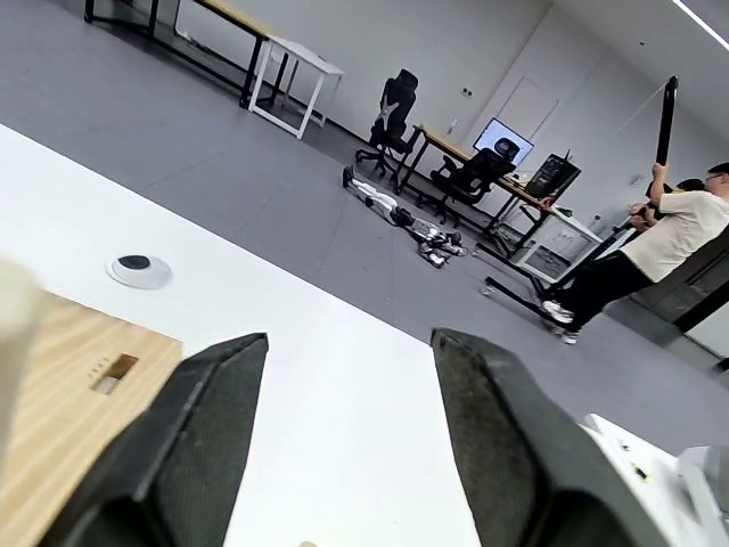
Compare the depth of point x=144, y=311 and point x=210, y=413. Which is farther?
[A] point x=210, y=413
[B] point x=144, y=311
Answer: [B]
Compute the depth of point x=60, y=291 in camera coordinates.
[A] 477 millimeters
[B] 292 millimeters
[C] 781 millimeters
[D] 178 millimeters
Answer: [B]
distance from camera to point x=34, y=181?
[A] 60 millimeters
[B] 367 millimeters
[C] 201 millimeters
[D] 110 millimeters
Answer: [B]
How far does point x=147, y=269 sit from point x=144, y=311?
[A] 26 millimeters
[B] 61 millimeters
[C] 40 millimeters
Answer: [B]
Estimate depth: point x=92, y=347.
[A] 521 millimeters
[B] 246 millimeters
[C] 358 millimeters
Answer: [B]
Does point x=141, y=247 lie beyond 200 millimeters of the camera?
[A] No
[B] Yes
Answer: [B]
